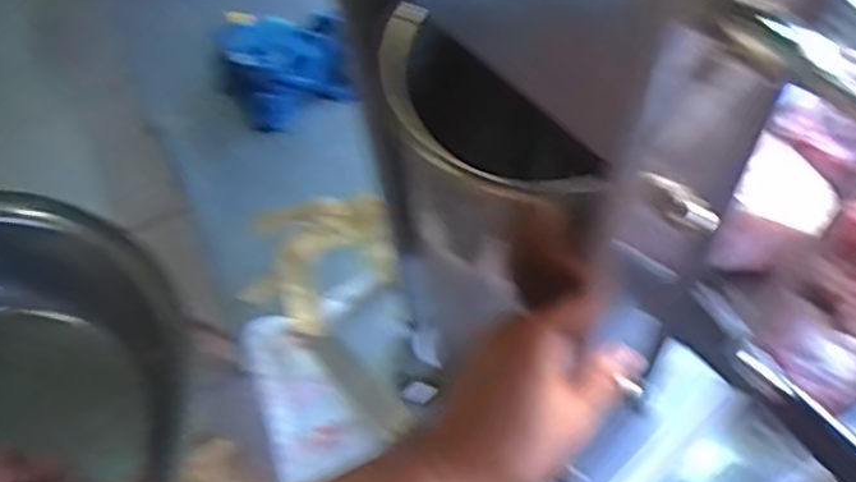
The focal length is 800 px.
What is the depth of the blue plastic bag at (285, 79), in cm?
94.0
